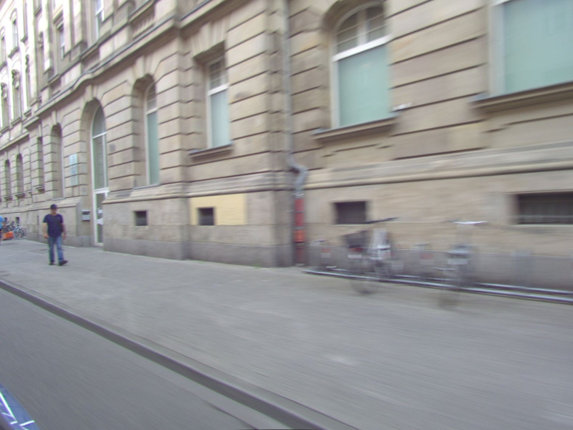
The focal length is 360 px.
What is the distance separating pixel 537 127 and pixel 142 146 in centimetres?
1129

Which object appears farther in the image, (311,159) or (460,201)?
(311,159)

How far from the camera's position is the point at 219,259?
9232mm

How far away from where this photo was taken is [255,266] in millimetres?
8442

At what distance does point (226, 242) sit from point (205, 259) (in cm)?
105

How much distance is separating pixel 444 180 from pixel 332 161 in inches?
102

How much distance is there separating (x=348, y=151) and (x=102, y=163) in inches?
500

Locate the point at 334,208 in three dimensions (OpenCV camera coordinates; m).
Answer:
(1.05, -0.15, 7.82)

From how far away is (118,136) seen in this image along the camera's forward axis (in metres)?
13.0

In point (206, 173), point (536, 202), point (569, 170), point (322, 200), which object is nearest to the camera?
point (569, 170)

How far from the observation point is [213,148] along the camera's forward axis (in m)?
10.3

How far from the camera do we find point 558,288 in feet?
17.2

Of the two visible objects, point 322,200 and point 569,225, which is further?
point 322,200

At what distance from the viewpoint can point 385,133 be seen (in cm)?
726

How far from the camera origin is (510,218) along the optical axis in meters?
5.66

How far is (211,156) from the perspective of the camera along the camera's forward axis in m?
9.84

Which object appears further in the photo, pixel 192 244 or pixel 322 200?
pixel 192 244

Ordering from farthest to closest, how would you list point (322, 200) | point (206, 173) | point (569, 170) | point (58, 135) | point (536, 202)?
point (58, 135) > point (206, 173) > point (322, 200) > point (536, 202) > point (569, 170)

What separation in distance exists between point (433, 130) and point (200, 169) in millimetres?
6292

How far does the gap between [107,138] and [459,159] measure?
13735mm

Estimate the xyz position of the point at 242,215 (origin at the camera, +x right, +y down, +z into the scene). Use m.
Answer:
(-1.07, 0.01, 8.70)

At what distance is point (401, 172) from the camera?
6.84 metres

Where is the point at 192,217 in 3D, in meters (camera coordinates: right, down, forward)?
(-2.66, 0.07, 10.05)
